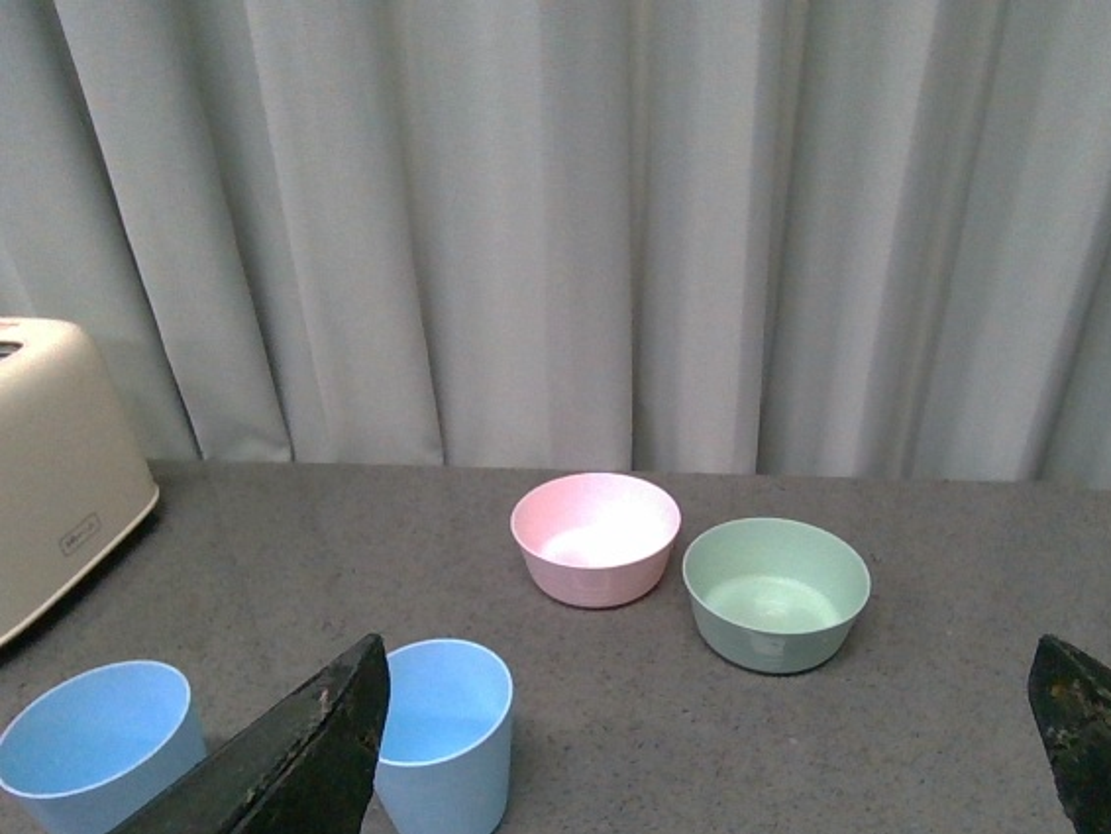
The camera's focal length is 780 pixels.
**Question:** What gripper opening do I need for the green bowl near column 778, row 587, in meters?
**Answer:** Approx. 0.12 meters.

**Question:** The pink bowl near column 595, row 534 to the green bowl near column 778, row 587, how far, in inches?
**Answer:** Approx. 6 inches.

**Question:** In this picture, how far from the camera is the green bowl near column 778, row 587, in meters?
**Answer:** Approx. 0.55 meters.

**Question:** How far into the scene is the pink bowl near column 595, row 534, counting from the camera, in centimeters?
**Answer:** Approx. 61 centimeters.

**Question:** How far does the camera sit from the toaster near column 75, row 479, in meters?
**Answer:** Approx. 0.55 meters.

